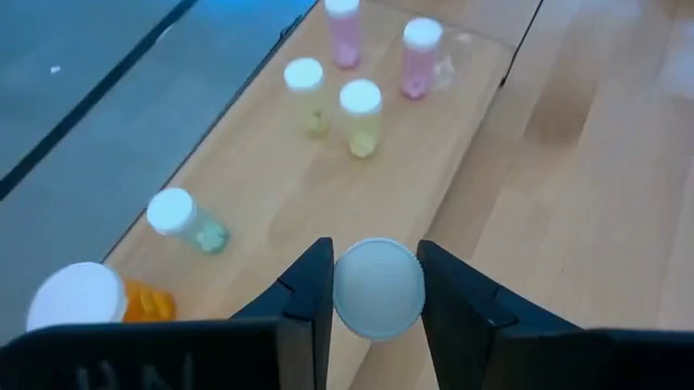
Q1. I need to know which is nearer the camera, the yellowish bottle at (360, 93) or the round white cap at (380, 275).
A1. The round white cap.

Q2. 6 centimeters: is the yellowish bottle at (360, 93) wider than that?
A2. No.

